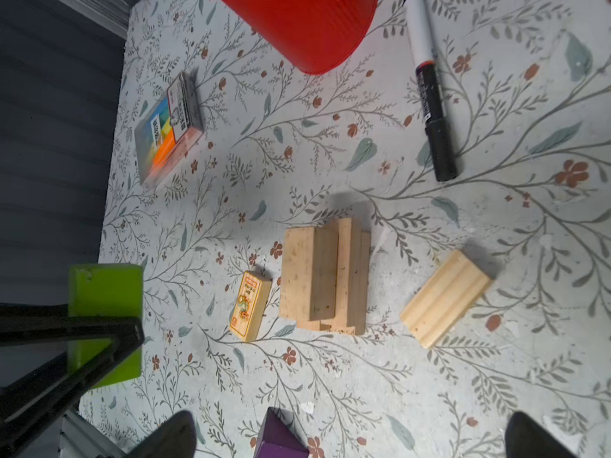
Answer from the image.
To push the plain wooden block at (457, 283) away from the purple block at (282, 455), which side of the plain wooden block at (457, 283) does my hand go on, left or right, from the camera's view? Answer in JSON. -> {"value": "left"}
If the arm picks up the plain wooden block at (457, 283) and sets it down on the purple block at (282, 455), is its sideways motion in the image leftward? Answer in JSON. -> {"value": "yes"}
